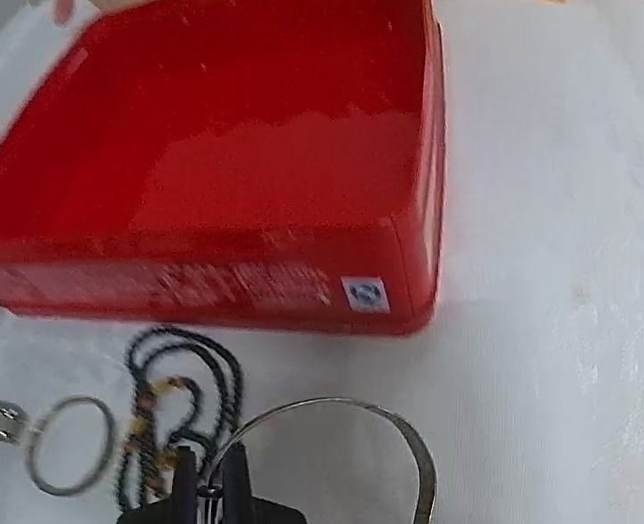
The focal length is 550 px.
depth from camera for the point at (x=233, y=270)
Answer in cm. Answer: Maybe 20.0 cm.
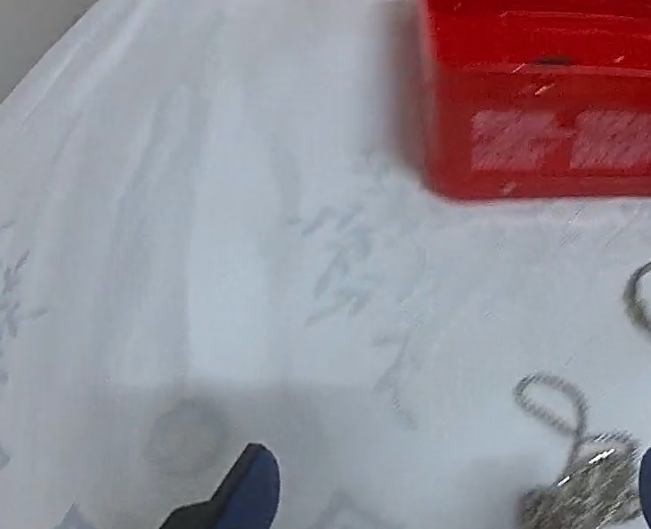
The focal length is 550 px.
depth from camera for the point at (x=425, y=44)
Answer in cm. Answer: Maybe 24.0 cm.
